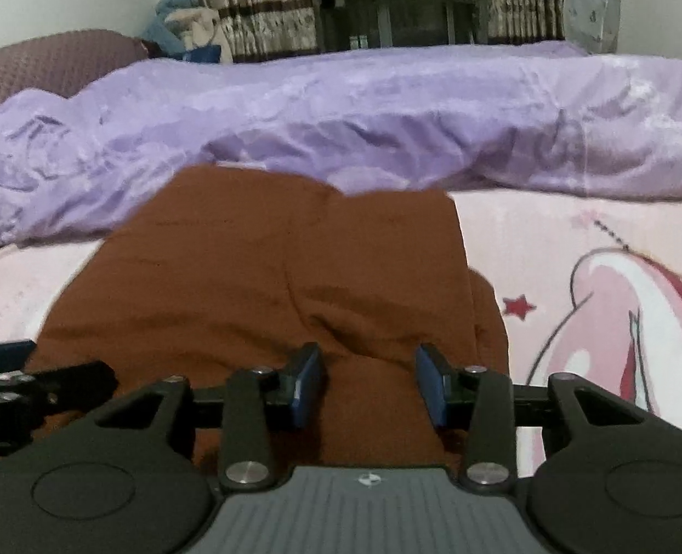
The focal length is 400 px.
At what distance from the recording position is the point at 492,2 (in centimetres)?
183.6

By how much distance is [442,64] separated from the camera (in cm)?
62.6

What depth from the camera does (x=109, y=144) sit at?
2.195ft

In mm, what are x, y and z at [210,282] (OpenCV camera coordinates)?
(-61, 3, 185)

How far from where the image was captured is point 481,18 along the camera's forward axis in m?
2.26

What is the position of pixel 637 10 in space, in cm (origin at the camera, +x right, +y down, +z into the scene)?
(150.7, -136.5, 133.7)

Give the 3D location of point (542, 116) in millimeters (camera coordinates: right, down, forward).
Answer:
(237, -189, 414)

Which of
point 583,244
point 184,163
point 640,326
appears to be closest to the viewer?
point 640,326

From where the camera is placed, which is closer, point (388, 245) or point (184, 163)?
point (388, 245)

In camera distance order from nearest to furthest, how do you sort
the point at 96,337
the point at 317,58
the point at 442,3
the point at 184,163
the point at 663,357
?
the point at 96,337
the point at 663,357
the point at 184,163
the point at 317,58
the point at 442,3

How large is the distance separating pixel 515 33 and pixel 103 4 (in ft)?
8.05

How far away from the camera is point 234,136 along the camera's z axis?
0.51 m

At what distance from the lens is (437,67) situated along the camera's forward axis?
62.1 cm

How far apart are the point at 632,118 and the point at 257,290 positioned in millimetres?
597

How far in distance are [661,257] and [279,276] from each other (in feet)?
1.12

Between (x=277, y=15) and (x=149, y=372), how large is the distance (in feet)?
7.86

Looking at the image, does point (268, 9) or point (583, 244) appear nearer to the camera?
point (583, 244)

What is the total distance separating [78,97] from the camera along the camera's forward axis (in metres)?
1.06

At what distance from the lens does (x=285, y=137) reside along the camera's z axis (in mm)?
504

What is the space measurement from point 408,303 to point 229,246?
4.26 inches

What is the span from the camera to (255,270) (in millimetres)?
209

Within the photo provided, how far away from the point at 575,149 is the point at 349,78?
1.384ft

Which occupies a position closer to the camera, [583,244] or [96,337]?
[96,337]
